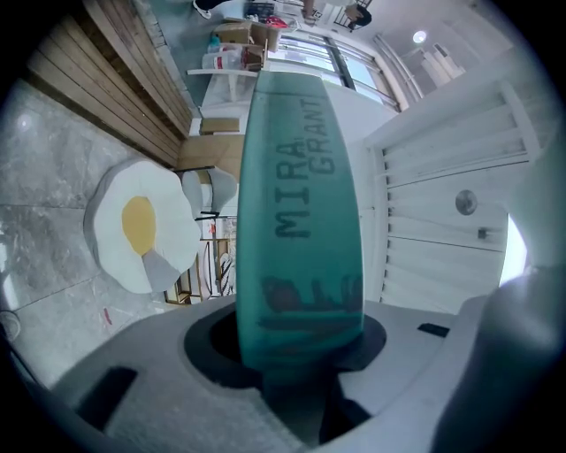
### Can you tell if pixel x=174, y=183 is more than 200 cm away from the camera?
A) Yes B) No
B)

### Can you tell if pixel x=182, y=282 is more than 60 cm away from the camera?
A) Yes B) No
A)

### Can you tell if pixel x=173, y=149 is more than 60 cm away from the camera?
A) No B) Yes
B)

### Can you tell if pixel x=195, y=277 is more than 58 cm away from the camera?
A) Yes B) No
A)

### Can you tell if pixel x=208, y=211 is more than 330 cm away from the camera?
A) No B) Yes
A)

